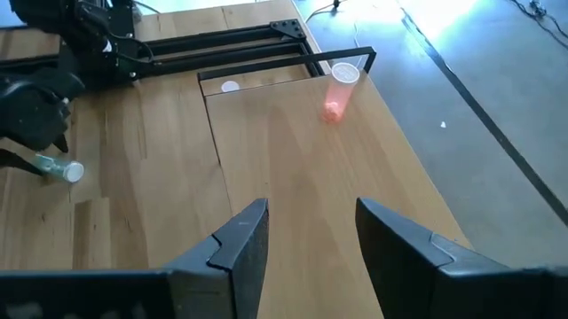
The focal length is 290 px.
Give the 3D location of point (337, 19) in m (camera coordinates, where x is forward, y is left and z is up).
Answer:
(2.061, -0.344, 1.005)

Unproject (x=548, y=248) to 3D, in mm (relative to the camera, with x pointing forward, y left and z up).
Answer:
(1304, -1182, -411)

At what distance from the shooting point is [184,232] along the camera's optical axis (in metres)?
0.387

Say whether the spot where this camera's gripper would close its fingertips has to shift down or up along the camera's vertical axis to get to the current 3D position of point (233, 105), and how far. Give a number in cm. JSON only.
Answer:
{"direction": "up", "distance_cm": 7.8}

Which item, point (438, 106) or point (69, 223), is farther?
point (438, 106)

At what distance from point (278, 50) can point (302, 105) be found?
29.0 centimetres

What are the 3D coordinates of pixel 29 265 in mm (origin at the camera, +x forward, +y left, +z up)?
(350, 320, -131)

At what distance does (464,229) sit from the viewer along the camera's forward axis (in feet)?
4.334

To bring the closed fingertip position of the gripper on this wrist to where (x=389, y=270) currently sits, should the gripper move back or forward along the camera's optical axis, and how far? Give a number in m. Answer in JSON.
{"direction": "back", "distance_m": 0.029}

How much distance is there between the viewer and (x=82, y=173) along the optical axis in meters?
0.416

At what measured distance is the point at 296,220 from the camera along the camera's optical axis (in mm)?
259

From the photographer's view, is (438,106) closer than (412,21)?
Yes

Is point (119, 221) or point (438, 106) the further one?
point (438, 106)

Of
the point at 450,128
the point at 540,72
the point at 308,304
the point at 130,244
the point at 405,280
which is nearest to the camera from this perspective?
the point at 405,280

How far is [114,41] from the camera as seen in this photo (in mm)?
488

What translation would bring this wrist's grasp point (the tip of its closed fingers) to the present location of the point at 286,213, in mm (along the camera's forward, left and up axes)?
(151, 14, -30)

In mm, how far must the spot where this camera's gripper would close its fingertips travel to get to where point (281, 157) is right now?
183

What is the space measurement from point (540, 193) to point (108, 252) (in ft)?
6.111

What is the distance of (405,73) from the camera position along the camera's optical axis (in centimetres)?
183.1

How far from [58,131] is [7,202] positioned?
152 mm

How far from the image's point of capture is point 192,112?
490 mm

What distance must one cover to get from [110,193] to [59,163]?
0.090 metres

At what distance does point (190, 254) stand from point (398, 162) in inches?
10.78

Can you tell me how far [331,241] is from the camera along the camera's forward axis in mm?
253

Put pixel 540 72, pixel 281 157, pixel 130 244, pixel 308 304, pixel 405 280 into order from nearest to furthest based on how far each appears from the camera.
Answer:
pixel 405 280
pixel 308 304
pixel 281 157
pixel 130 244
pixel 540 72

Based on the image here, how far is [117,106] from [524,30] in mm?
2835

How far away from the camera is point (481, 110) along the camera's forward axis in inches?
67.70
